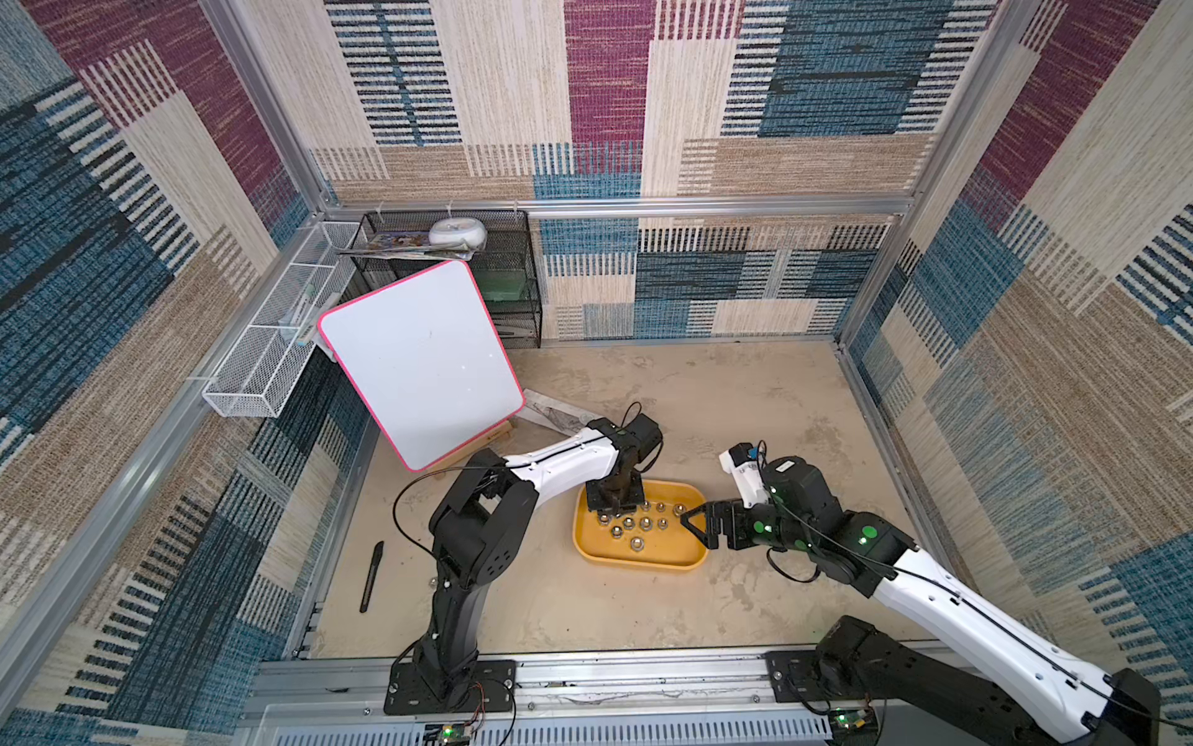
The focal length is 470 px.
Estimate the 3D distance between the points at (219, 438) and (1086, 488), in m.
1.238
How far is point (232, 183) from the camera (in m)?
0.734
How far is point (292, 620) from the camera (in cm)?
85.3
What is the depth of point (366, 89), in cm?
79.1
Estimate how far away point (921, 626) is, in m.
0.502
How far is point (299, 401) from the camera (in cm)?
88.9
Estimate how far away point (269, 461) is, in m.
0.806
